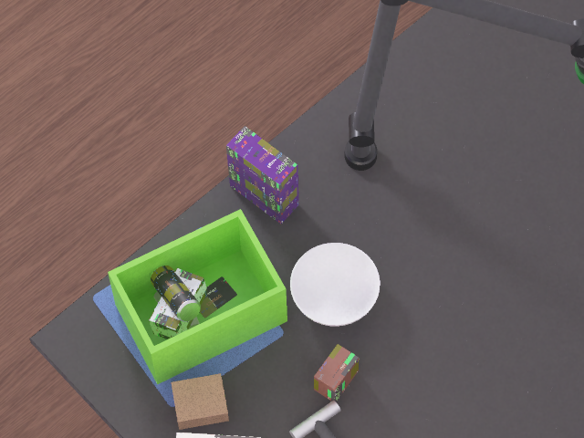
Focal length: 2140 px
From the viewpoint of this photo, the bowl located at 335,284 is 448 cm away.
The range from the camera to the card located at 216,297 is 447 cm.
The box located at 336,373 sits 431 cm from the camera.
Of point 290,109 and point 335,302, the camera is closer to point 335,302.
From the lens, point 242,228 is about 438 cm away.
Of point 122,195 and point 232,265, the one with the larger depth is point 122,195.
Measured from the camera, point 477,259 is 450 cm away.
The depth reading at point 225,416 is 433 cm.
